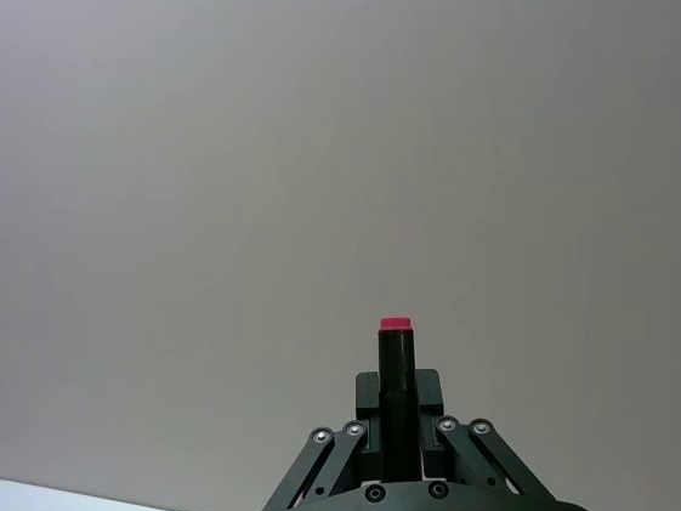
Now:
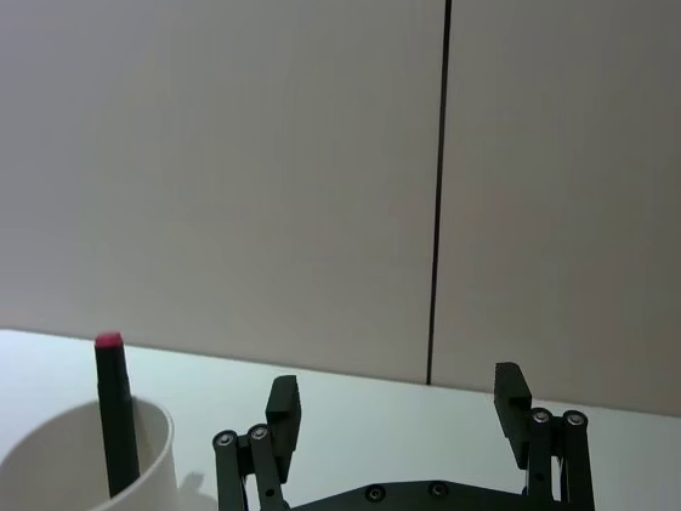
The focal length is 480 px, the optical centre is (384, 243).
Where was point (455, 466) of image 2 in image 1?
out of view
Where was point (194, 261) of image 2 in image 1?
hidden
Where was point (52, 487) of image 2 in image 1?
out of view
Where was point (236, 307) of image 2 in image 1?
hidden
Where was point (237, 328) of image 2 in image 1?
hidden
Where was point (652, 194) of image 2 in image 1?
out of view
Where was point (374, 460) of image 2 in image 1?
out of view
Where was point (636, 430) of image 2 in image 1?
out of view
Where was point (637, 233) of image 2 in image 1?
out of view
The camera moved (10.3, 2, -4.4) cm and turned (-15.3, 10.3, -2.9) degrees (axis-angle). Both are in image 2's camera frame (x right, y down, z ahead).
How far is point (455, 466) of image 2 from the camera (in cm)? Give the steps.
Same point in image 1: out of view, so can't triangulate
Depth by eye ≈ 41.6 cm
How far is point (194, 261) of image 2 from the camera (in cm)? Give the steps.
Same point in image 1: hidden, so can't triangulate
Depth by eye ≈ 51.9 cm
